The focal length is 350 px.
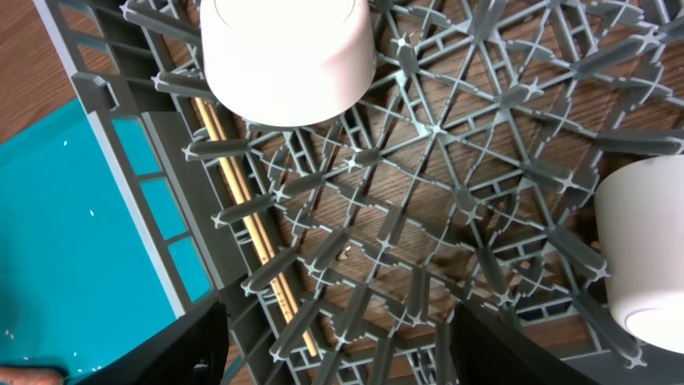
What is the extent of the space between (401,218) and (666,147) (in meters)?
0.168

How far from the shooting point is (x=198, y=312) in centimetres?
8.2

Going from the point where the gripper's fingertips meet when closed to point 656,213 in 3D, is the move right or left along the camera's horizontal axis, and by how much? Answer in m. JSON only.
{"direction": "right", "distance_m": 0.165}

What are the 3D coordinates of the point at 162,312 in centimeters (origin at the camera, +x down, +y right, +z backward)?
(13.6, -19.6, -38.4)

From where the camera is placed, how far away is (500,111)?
25.6cm

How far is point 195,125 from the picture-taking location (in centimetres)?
33.0

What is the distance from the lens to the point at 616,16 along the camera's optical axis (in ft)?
0.718

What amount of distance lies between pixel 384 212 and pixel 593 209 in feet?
0.513

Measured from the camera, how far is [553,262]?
0.882 ft

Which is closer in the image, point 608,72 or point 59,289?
point 608,72

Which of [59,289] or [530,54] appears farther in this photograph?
[59,289]

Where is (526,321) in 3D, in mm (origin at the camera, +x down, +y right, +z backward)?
(106, 152, -279)

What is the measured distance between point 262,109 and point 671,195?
228 mm

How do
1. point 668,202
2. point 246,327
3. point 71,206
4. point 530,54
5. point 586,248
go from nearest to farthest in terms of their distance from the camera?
point 668,202 → point 586,248 → point 530,54 → point 246,327 → point 71,206

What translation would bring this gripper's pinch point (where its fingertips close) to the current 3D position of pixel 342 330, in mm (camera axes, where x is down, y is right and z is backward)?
(60, 3, -140)

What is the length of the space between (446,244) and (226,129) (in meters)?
0.217

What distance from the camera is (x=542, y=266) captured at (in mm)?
264

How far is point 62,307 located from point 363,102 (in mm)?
447

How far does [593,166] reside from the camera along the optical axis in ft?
0.797

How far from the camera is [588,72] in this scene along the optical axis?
223mm

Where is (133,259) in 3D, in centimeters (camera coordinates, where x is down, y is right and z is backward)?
(7.6, -23.0, -38.4)

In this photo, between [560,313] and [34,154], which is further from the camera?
[34,154]

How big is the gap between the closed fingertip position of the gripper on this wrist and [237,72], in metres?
0.156

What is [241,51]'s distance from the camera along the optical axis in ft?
0.617

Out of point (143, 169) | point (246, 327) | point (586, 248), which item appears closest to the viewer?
point (586, 248)

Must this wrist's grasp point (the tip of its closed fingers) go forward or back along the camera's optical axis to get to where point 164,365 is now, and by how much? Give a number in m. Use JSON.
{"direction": "back", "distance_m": 0.032}

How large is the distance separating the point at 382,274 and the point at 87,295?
0.359m
